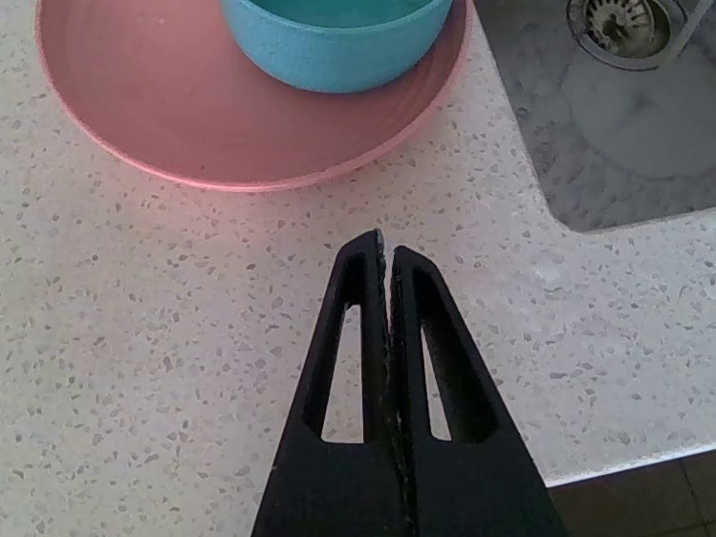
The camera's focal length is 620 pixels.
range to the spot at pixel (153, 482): 23.9 cm
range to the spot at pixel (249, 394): 25.4 cm
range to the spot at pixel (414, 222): 28.9 cm
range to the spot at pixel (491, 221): 29.2 cm
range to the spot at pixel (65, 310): 26.2 cm
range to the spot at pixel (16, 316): 25.9 cm
